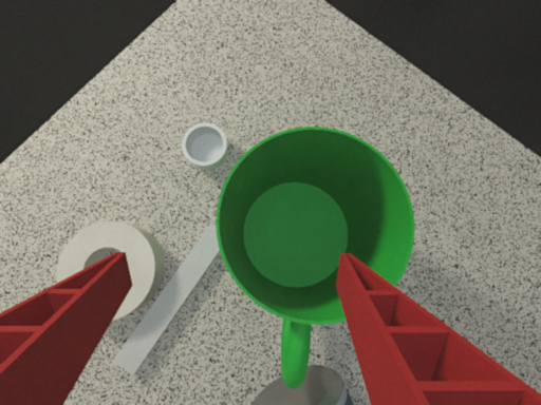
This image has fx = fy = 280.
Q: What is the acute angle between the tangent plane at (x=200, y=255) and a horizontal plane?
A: 0 deg
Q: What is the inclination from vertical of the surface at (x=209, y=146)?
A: 90 deg
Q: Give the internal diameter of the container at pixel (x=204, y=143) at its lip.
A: 0.03 m
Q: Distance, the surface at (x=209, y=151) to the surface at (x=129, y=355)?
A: 0.16 m
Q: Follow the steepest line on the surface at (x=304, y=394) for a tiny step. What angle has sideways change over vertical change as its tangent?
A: 0 deg
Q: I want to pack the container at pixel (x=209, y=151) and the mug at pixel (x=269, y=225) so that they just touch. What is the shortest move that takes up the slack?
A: 0.04 m
